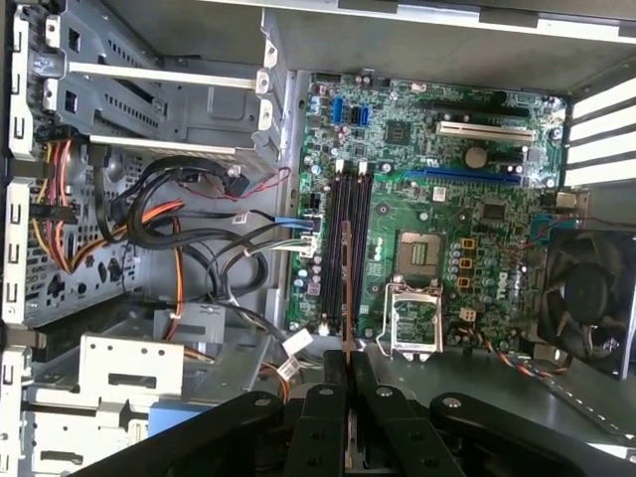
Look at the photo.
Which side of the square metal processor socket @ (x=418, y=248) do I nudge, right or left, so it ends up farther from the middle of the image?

Left

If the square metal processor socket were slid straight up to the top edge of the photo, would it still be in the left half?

No

